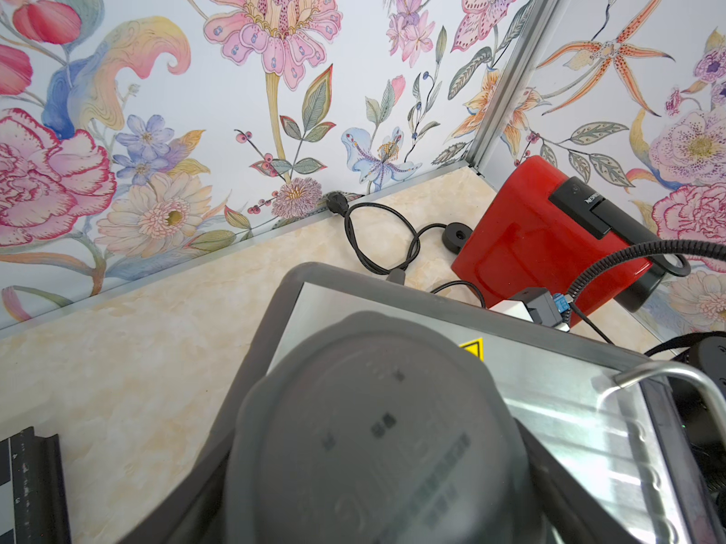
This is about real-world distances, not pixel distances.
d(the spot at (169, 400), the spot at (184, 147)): 26.9 cm
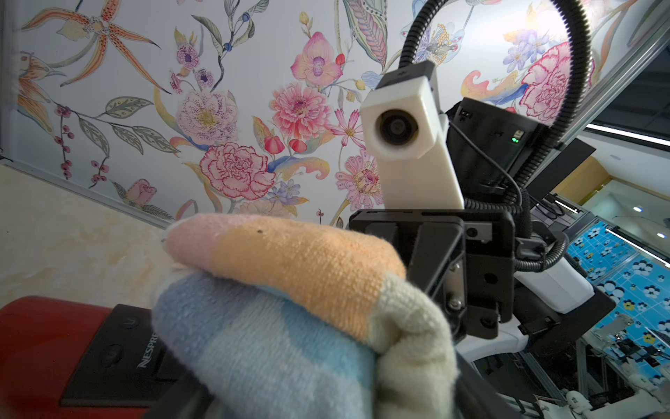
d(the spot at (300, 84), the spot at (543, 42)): 50.7 cm
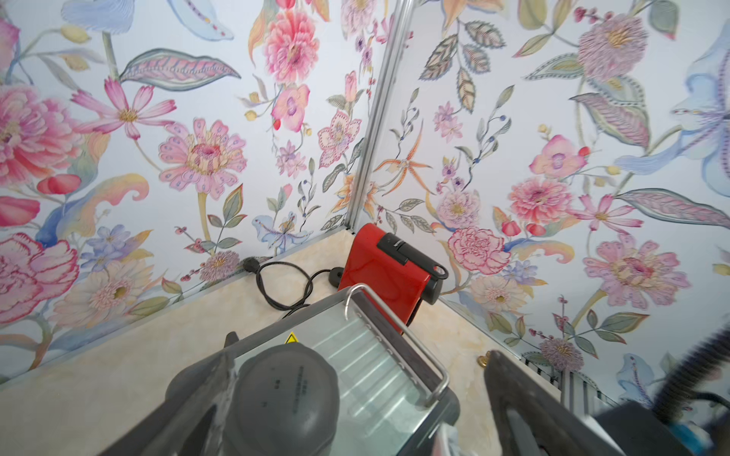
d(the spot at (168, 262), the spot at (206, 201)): 13.3 cm
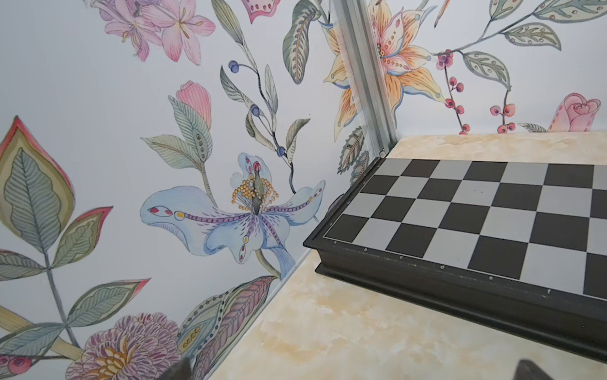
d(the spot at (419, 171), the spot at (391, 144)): 21.8 cm
